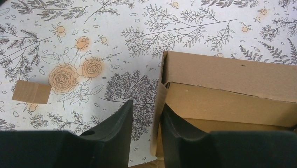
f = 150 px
Q: From the camera, how far is the small cardboard scrap at pixel <31, 91>?
A: About 6.8 in.
Q: If I wanted my jaws lined up with the small cardboard scrap at pixel <31, 91>, how far would I slide sideways?
A: Left 5.3 in.
